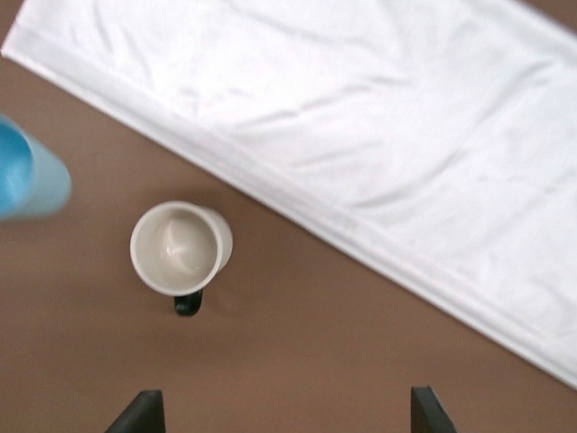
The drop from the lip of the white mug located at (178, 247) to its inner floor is 76 millimetres.
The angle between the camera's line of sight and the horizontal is 87°.
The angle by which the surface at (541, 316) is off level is 1°.
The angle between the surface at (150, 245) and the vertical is 4°.
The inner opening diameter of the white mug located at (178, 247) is 89 millimetres.
